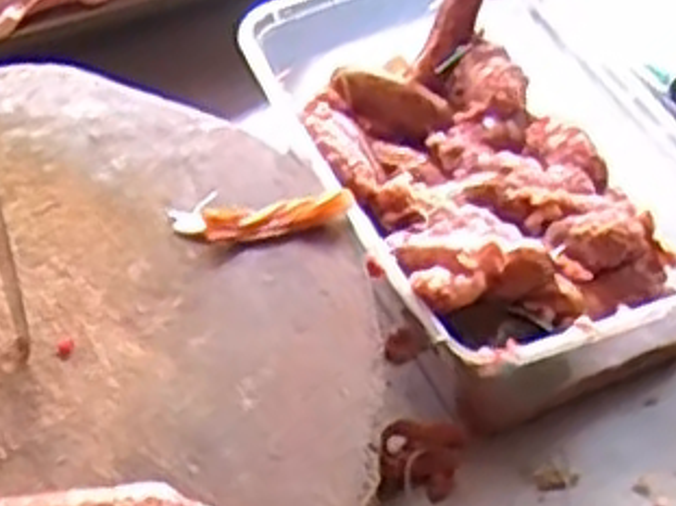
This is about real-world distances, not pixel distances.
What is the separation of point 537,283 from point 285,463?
0.488 ft

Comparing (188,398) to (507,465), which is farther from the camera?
(507,465)

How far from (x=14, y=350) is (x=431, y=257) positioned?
0.19 meters

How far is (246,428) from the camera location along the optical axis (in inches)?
18.46

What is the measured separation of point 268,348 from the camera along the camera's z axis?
1.623 ft

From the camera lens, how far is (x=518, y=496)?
0.56m

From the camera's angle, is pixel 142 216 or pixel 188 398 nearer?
pixel 188 398

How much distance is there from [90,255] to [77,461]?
105 millimetres

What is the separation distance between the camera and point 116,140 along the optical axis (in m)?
0.57

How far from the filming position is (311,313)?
0.50 meters

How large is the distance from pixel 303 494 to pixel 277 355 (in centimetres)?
6.6

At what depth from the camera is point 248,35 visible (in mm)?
644

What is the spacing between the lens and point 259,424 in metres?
0.47

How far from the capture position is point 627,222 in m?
0.58

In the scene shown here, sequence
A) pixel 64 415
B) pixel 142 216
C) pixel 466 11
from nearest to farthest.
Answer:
pixel 64 415
pixel 142 216
pixel 466 11

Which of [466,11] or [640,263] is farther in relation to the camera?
[466,11]

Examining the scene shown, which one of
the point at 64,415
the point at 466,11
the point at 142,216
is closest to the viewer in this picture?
the point at 64,415

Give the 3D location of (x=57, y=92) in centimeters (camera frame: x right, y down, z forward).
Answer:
(-13.9, -8.0, 60.3)

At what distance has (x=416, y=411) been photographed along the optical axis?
1.846 feet

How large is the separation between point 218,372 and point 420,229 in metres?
0.15

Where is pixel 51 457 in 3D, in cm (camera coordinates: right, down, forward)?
(-10.8, 7.7, 45.8)

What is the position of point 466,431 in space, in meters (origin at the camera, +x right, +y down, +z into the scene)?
(0.057, 0.080, 0.560)

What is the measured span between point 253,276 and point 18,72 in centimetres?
19.0
